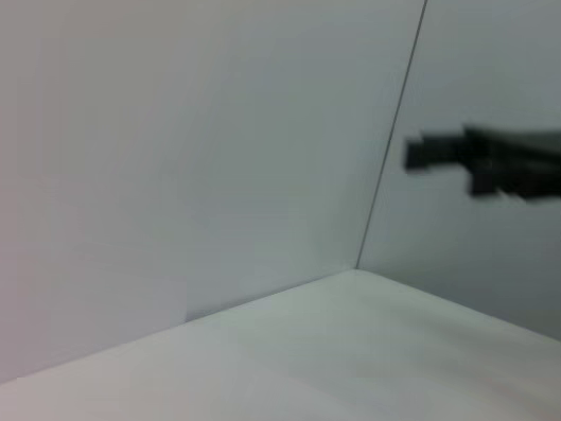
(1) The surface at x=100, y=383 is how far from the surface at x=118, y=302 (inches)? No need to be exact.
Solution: Straight-line distance, the surface at x=118, y=302 to the surface at x=100, y=383: 3 in.
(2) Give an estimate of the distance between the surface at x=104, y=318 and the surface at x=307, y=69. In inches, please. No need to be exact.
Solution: The surface at x=307, y=69 lies at a distance from the surface at x=104, y=318 of about 13 in.
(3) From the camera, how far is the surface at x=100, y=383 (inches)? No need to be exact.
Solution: The depth of the surface at x=100, y=383 is 20 in.
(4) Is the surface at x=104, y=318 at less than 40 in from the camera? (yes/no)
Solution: Yes.
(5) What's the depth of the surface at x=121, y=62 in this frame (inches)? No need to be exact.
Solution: The surface at x=121, y=62 has a depth from the camera of 19 in.
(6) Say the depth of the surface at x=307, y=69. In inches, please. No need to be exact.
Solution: Relative to the camera, the surface at x=307, y=69 sits at a depth of 27 in.
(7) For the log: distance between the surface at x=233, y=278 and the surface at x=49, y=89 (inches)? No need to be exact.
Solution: The distance of the surface at x=233, y=278 from the surface at x=49, y=89 is about 12 in.
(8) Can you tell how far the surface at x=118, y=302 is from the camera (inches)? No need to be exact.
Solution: The surface at x=118, y=302 has a depth from the camera of 22 in.
